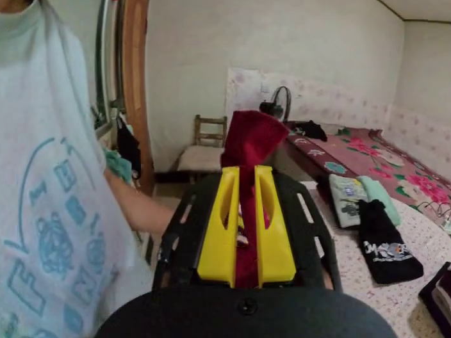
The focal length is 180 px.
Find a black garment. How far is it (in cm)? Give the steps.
Location: (306, 128)
Edge pixels: (294, 125), (325, 132)
Size in pixels = √((325 − 294)² + (132 − 125)²) = 32 px
True size ≈ 32.3 cm
Distance = focal length × true size / size in pixels = 180 × 32.3 / 32 = 181.7 cm
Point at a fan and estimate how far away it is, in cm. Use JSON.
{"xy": [278, 107], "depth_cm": 133.2}
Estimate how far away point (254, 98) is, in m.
1.603
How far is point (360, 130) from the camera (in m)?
2.001
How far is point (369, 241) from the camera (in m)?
0.479
